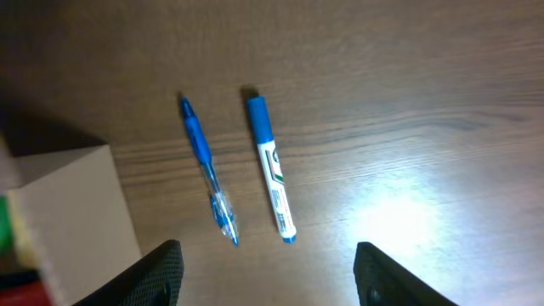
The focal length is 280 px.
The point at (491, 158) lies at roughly 268 mm from the camera.
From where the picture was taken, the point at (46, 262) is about 150 mm away.
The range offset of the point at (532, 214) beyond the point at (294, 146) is 42 mm.
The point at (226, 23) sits 217 mm from the camera.
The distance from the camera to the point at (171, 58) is 221 mm.
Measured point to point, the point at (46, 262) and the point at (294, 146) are 187 mm apart.
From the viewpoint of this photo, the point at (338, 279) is 293 mm away.
